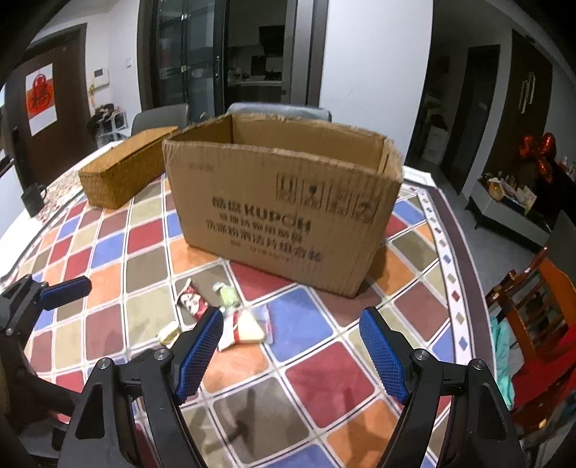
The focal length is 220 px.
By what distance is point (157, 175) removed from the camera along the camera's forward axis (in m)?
0.441

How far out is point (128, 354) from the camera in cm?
17.4

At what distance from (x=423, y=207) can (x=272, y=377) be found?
0.430m

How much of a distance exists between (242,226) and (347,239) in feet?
0.347

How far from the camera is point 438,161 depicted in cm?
272.0

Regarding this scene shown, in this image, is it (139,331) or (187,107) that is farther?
(187,107)

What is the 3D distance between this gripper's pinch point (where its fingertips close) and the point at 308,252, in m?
0.092

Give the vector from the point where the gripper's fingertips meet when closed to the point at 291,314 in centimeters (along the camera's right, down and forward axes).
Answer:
(-0.1, 3.5, 10.2)

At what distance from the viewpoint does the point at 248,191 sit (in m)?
0.189

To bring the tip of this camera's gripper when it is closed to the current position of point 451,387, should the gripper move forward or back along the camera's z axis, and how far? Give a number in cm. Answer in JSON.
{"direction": "back", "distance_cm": 7.3}

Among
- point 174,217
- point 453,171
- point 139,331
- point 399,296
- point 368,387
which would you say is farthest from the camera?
point 453,171

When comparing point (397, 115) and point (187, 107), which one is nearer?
point (187, 107)

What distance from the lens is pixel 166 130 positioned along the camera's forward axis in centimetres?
44.7

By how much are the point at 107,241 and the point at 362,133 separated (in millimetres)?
435

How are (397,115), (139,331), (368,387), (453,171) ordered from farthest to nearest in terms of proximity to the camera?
1. (453,171)
2. (397,115)
3. (139,331)
4. (368,387)

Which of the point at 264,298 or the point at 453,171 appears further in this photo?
the point at 453,171

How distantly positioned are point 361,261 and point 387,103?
1273mm

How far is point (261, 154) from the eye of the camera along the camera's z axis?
160 mm

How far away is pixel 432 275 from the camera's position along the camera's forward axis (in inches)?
10.90

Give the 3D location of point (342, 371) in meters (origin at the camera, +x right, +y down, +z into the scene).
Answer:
(0.049, 0.119, 0.187)

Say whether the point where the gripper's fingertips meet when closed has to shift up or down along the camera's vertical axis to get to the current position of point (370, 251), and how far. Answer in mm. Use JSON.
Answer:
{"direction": "up", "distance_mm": 33}

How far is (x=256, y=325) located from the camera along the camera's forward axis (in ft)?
0.684

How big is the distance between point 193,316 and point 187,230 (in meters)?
0.111

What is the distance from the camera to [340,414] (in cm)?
15.6

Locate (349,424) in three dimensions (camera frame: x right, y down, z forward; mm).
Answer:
(52, 159, 148)

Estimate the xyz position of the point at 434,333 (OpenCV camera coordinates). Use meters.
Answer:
(0.172, 0.103, 0.212)

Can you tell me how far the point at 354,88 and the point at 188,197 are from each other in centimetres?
126.0
